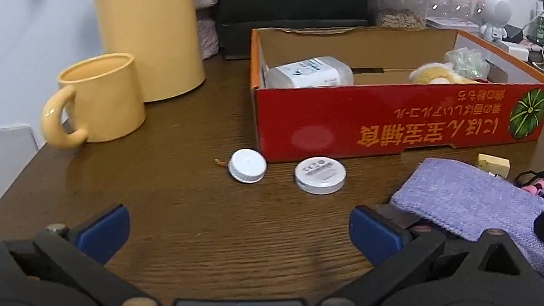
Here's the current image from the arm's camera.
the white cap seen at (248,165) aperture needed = 2.9 cm
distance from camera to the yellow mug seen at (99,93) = 32.7 cm
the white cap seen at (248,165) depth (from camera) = 26.7 cm
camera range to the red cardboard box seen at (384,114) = 25.9 cm
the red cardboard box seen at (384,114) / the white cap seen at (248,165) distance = 11.9 cm
